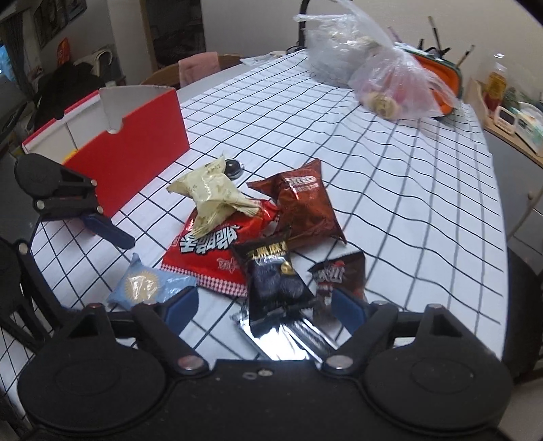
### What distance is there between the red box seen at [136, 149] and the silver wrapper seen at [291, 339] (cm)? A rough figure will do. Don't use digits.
twenty-nine centimetres

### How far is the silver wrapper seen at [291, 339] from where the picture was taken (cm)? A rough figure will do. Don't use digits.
eighteen centimetres

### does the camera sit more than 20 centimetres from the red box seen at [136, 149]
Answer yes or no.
yes

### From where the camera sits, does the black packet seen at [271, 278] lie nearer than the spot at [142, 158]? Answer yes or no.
yes

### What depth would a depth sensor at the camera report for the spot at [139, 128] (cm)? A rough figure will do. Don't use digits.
twenty-eight centimetres

